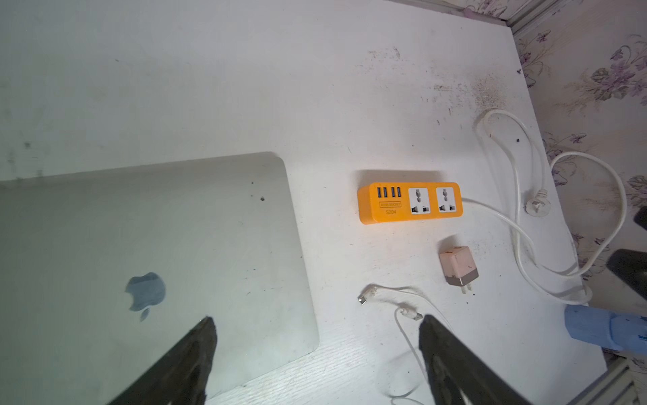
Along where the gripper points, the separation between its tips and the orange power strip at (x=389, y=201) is 20.0 cm.
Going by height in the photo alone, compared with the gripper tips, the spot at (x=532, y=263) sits higher.
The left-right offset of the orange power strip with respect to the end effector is 9.0 cm right.
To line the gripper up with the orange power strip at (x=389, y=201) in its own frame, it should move 9.0 cm right and 4.7 cm down.
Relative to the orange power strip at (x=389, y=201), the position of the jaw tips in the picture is lower.
